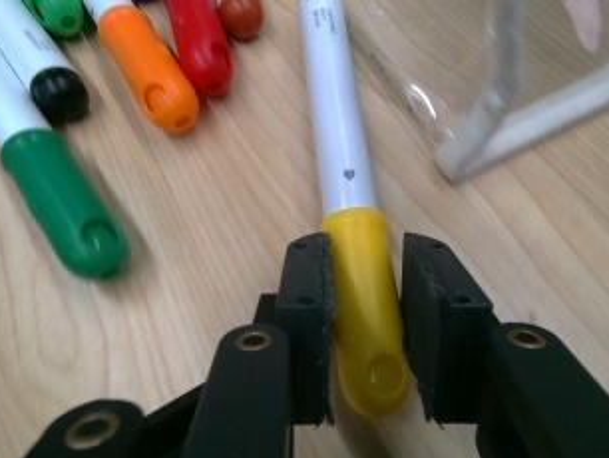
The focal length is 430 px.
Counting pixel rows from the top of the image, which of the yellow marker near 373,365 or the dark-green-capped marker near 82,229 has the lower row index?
the dark-green-capped marker

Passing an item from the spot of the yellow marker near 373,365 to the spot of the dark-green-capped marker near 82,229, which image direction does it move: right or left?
left

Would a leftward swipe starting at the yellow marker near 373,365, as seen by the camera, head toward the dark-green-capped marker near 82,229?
yes

